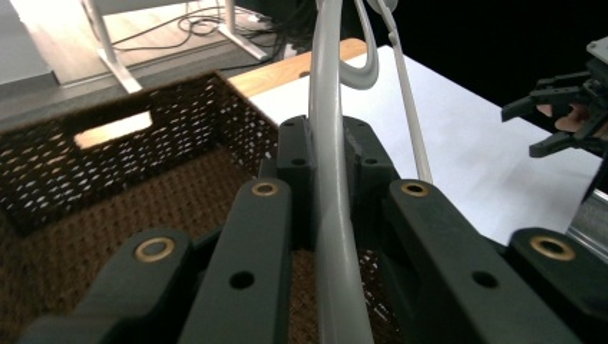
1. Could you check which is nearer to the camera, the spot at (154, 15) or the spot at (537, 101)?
The spot at (537, 101)
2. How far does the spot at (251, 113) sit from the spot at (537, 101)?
Roughly 37.5 cm
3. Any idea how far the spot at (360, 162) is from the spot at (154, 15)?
Roughly 256.1 cm
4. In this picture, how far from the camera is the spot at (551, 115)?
Roughly 41.8 cm
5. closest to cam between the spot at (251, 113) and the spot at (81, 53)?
The spot at (251, 113)
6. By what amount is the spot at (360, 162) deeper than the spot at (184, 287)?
Roughly 2.7 cm
